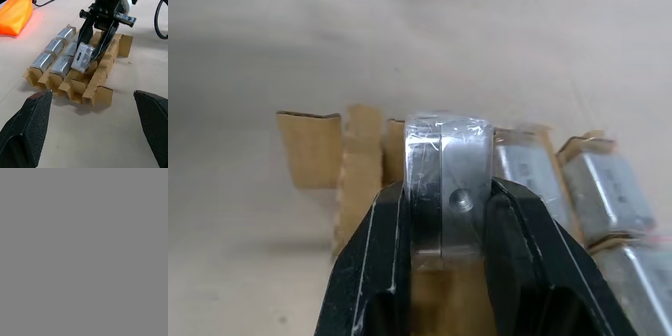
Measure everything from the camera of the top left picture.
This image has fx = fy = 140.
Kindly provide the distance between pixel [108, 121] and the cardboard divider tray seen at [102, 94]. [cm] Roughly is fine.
5cm.
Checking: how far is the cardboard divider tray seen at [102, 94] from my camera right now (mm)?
220mm.
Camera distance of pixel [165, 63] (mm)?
292mm.
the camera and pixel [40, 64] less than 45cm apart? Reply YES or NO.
YES.
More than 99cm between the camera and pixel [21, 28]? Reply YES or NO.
NO.
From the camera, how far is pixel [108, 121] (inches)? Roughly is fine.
9in.
